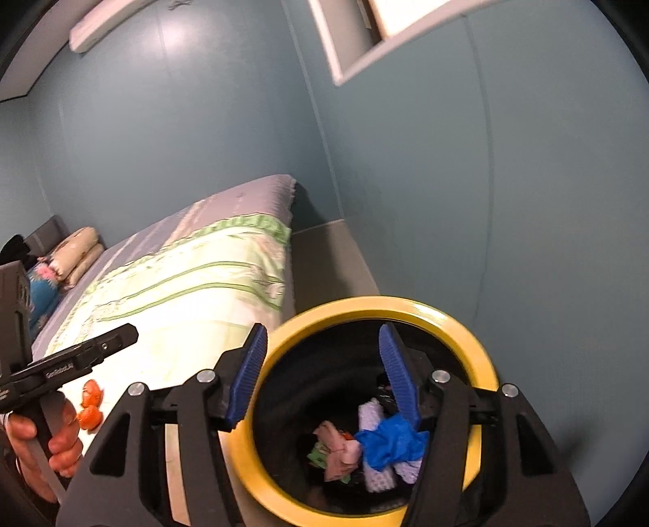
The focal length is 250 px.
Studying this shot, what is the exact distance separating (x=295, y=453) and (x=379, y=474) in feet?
0.40

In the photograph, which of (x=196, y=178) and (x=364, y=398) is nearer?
(x=364, y=398)

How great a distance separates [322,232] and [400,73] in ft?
4.78

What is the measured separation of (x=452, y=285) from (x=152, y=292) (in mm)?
681

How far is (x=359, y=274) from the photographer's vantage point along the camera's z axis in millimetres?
1246

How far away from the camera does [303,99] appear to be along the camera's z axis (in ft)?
4.35

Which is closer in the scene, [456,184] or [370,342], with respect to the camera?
[456,184]

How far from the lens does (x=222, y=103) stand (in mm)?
1265

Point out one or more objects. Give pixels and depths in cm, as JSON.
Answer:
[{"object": "teal wall", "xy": [406, 183], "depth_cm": 43.7}, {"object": "crumpled blue glove", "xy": [390, 444], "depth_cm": 25.5}, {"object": "bed", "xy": [183, 276], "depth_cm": 54.1}, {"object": "grey floor strip", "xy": [329, 260], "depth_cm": 143.2}]

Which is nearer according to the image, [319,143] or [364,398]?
[364,398]

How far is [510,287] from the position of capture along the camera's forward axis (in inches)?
8.29

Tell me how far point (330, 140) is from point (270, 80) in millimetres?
610

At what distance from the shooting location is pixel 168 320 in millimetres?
414

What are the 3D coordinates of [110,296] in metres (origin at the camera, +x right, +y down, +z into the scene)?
(-0.760, 0.119, 0.639)

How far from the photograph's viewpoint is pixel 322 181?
1.64 meters

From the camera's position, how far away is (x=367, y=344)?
318mm

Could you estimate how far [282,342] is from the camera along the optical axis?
28.9 centimetres

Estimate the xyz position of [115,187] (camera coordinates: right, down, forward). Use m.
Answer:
(-1.655, -0.603, 1.395)
